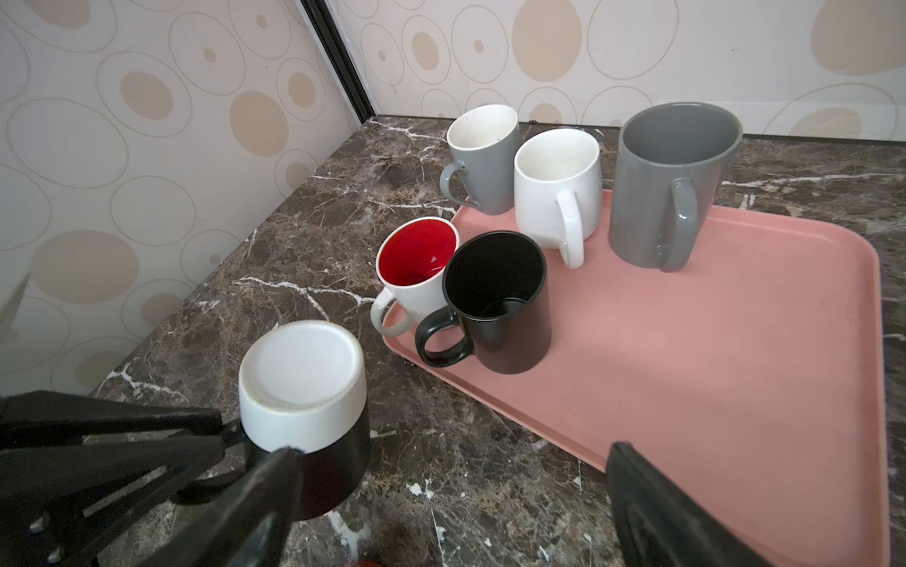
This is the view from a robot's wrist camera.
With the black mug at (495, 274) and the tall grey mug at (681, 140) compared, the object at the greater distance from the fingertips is the tall grey mug.
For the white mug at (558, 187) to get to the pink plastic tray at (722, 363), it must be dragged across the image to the right.
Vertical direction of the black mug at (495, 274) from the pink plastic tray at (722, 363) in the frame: up
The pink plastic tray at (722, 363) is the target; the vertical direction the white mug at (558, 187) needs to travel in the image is down.
